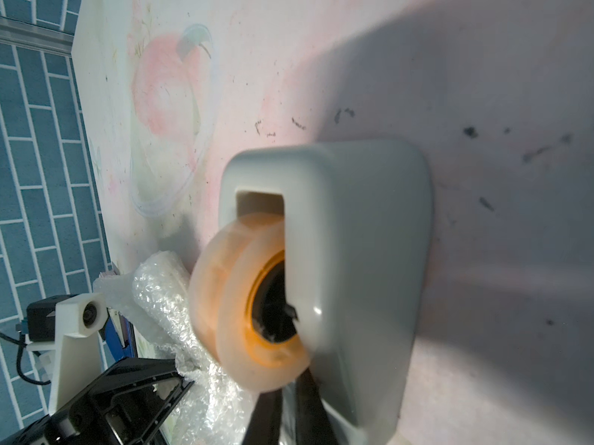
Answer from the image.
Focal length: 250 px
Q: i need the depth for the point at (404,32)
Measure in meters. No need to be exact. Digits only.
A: 0.09
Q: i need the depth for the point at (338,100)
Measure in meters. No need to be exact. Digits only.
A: 0.11
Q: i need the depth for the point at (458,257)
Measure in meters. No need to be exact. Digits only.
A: 0.09
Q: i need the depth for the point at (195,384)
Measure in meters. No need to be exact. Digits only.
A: 0.20
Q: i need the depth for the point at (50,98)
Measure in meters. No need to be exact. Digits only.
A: 0.50
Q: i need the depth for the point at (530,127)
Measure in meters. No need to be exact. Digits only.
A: 0.07
